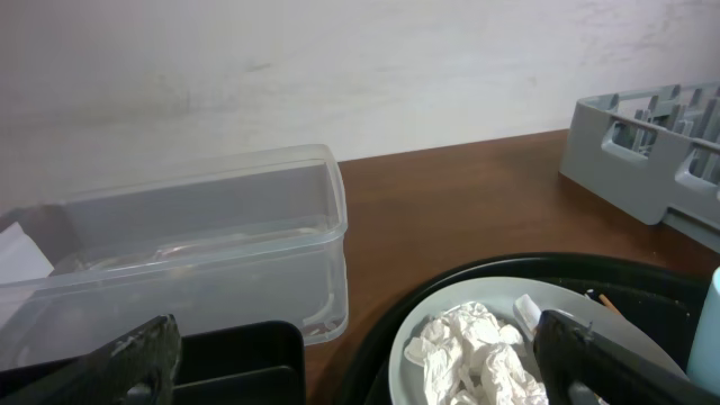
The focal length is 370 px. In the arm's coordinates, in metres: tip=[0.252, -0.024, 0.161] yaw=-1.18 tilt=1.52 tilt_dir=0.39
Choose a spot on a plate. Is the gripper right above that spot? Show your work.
Plate: pixel (406, 336)
Spot straight below the gripper: below the picture
Gap right in the picture ≈ 0.024 m
Gap up in the picture ≈ 0.129 m
Picture right, in the arm's axes = (cos(yaw), sin(yaw)) = (cos(-1.18), sin(-1.18)) = (0.381, -0.925)
Picture up, in the arm's axes = (-sin(yaw), cos(yaw)) = (0.925, 0.381)
Move = gap right · picture right + gap up · picture up = 0.024 · (0.381, -0.925) + 0.129 · (0.925, 0.381) = (0.128, 0.027) m
Goal = tip + move = (0.252, -0.024) + (0.128, 0.027) = (0.380, 0.003) m
Length of the move = √(0.128² + 0.027²) = 0.131 m
Lined up (within 0.02 m)? 0.131 ≥ 0.02, so no
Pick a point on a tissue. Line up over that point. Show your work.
Tissue: pixel (478, 354)
Spot straight below the gripper: below the picture
Gap right in the picture ≈ 0.071 m
Gap up in the picture ≈ 0.104 m
Picture right, in the arm's axes = (cos(yaw), sin(yaw)) = (cos(-1.18), sin(-1.18)) = (0.381, -0.925)
Picture up, in the arm's axes = (-sin(yaw), cos(yaw)) = (0.925, 0.381)
Move = gap right · picture right + gap up · picture up = 0.071 · (0.381, -0.925) + 0.104 · (0.925, 0.381) = (0.123, -0.026) m
Goal = tip + move = (0.252, -0.024) + (0.123, -0.026) = (0.375, -0.050) m
Length of the move = √(0.123² + (-0.026)²) = 0.126 m
Lined up before moving (within 0.02 m)? 0.126 ≥ 0.02, so no
